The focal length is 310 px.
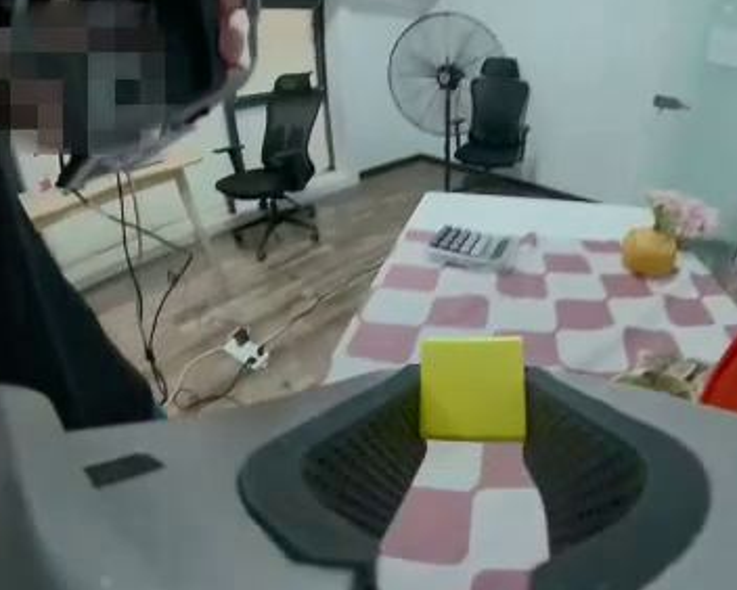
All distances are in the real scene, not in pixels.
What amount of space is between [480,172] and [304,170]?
1698 mm

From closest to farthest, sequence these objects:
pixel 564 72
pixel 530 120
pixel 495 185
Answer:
pixel 564 72 → pixel 530 120 → pixel 495 185

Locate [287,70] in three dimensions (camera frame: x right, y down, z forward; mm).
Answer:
(-833, -1886, 2394)

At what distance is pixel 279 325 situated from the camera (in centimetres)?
167.5

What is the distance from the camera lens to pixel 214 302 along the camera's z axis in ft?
6.146

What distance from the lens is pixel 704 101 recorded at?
3.090 feet

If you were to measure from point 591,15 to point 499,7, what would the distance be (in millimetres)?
845

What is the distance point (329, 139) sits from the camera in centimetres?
302.3

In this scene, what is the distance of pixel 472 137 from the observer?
2.355 m

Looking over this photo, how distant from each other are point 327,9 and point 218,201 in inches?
76.34

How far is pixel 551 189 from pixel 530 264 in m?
2.340

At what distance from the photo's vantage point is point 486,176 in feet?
8.913

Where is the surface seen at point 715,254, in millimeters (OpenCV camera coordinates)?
(2377, -131, 1342)

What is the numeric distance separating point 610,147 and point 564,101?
527mm

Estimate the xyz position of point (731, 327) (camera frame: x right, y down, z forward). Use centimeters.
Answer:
(49.4, 8.7, 26.5)

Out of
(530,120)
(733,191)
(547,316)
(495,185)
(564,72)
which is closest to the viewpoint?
(547,316)

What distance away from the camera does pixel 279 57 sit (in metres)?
2.292

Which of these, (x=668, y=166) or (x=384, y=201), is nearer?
(x=668, y=166)

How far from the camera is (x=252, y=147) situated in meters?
2.632

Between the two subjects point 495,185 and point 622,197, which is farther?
point 495,185

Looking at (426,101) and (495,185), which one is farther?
(495,185)

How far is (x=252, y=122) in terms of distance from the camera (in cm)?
252.2

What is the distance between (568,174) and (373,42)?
2.216 meters
